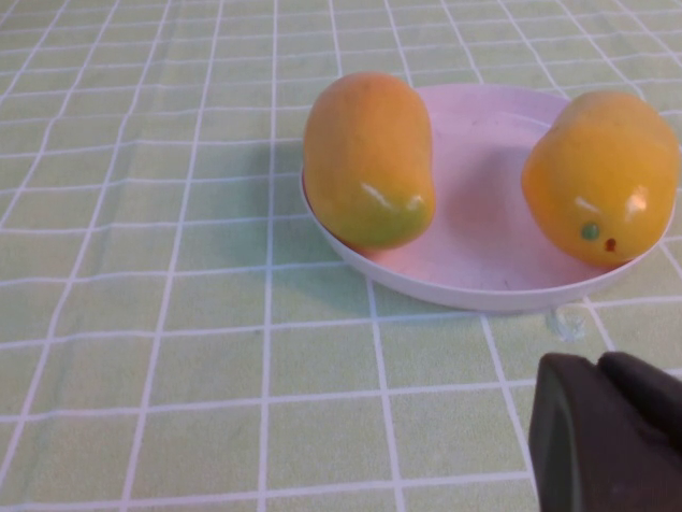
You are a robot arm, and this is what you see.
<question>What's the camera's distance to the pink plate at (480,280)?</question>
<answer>Depth: 12 in.</answer>
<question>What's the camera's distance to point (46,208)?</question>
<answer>Depth: 14 in.</answer>
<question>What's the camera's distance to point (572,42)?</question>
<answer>Depth: 20 in.</answer>
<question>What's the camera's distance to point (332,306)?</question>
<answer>Depth: 12 in.</answer>
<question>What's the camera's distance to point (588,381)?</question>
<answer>Depth: 4 in.</answer>
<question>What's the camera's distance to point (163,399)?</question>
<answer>Depth: 10 in.</answer>
